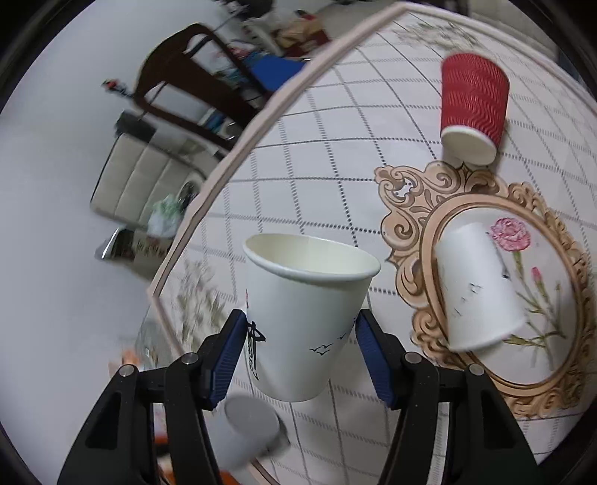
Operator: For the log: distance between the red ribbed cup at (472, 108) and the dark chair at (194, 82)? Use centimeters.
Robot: around 91.5 centimetres
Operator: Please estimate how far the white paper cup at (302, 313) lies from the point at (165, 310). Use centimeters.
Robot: around 44.2 centimetres
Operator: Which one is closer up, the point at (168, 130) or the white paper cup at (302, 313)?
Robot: the white paper cup at (302, 313)
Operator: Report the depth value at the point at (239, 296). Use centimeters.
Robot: around 31.8 centimetres
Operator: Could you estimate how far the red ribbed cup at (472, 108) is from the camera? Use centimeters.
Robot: around 13.8 centimetres
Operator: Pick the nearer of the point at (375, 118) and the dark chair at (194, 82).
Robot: the point at (375, 118)
